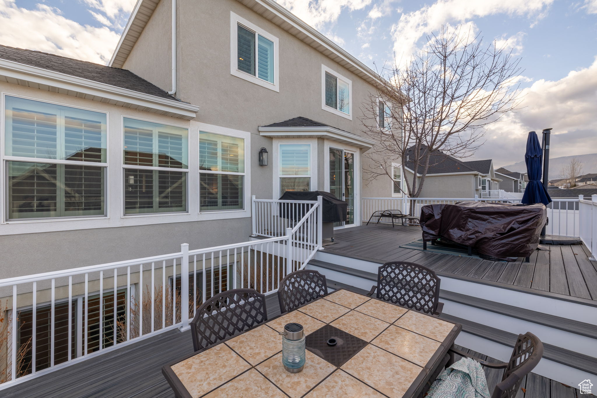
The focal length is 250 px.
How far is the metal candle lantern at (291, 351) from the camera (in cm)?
120.4
